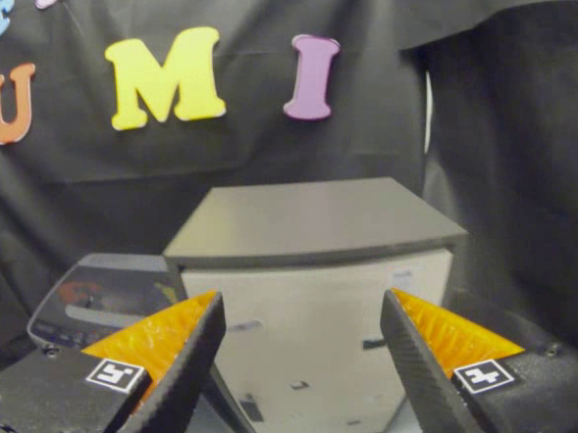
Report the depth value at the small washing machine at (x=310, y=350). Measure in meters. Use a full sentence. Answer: The small washing machine at (x=310, y=350) sits 0.436 m from the camera.
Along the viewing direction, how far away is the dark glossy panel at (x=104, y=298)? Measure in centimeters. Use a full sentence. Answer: From the viewpoint of this photo, the dark glossy panel at (x=104, y=298) is 65.1 cm away.
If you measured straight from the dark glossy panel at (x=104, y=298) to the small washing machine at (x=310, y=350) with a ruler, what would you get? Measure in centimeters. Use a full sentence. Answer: The vector from the dark glossy panel at (x=104, y=298) to the small washing machine at (x=310, y=350) has a length of 52.2 cm.
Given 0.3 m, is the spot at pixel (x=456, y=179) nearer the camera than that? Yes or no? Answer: no
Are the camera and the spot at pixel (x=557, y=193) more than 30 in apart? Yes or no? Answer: no
